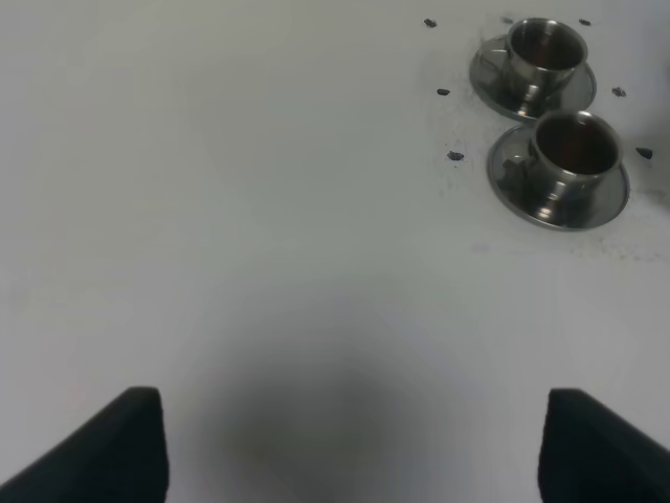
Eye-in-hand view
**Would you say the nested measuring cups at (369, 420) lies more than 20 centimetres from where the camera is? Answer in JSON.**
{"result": null}

**How far back from the lens is the point at (385, 20), in centimeters? Answer in JSON.**
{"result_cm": 51.4}

**Point to any cups, then give the depth in centimeters. Answer in JSON.**
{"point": [571, 152], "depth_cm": 41.1}

**Any idea how far the point at (350, 281) is from the point at (417, 99), in centimeters? Answer in JSON.**
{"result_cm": 16.5}

